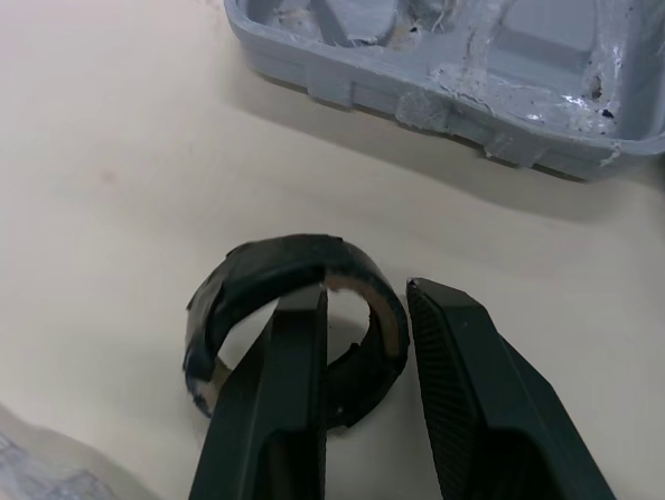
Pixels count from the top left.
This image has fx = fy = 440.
**Find the distance between point (373,417) and the camera. Use millimetres. Answer in JSON.**
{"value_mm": 95}

**How much distance lies between the black tape roll at pixel (297,268) and point (563,206), point to point in millimetres? Answer in JSON.**
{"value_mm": 85}

**Between the black tape roll at pixel (297,268) and point (581,191), which is further from where the shot was taken? Answer in JSON.**
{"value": "point (581,191)"}

**What's the z-distance of point (303,335) from the camera in millimetres? Answer in JSON.**
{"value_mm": 70}

**Identify whichever of point (370,172) and point (236,407) lies farther from the camera. Answer in JSON.**
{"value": "point (370,172)"}

**Between point (486,352) and point (563,206), which is nearer the lens? Answer in JSON.**
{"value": "point (486,352)"}

